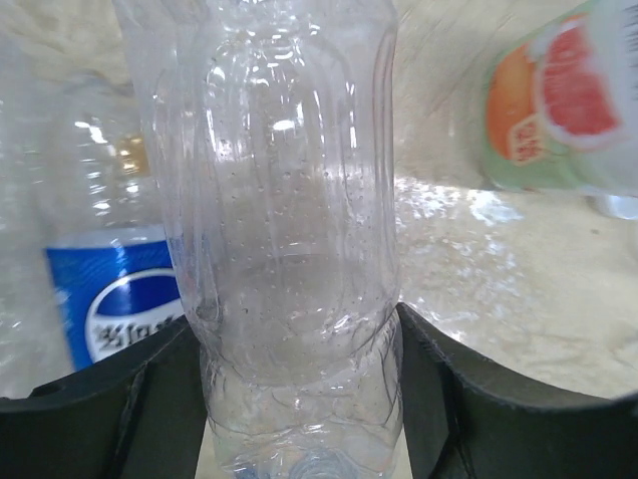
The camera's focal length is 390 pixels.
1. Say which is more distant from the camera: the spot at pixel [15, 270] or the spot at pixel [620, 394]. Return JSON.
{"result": "spot at pixel [620, 394]"}
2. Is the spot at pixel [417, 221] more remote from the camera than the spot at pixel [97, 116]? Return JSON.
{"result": true}
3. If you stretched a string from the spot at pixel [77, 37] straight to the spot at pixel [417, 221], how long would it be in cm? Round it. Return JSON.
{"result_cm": 20}
